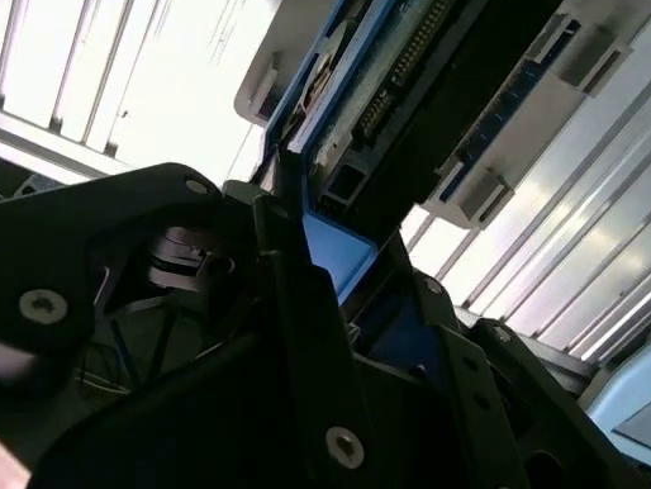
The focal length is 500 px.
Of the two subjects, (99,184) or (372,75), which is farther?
(372,75)

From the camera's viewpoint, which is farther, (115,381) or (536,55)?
(115,381)

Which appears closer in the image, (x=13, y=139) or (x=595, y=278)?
(x=13, y=139)

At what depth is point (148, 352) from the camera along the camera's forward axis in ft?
4.641

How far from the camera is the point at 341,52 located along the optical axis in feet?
0.561

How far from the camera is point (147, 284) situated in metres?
0.105

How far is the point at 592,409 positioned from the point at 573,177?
8.90 inches

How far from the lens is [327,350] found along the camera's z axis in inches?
3.24

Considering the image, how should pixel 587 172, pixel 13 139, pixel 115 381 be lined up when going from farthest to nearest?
1. pixel 115 381
2. pixel 587 172
3. pixel 13 139

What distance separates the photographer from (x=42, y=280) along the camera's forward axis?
0.230 feet

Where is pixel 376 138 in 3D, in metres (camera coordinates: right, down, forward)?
(0.013, -0.026, 0.124)

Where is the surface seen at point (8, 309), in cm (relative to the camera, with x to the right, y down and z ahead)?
(-4.2, 0.9, 6.4)

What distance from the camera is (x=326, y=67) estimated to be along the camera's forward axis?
18.1cm

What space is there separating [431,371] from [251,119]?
27.1 centimetres

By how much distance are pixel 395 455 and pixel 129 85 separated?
320 millimetres

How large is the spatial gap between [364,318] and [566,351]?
42.0 cm

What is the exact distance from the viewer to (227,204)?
0.382ft

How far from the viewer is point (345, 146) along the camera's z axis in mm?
127

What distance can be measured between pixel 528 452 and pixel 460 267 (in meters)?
0.336

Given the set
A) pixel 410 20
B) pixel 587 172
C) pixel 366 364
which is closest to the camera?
pixel 366 364

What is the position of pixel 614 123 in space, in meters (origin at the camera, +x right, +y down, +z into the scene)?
(0.208, -0.087, 0.369)

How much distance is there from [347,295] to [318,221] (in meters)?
0.031

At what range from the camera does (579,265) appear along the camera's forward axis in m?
0.434
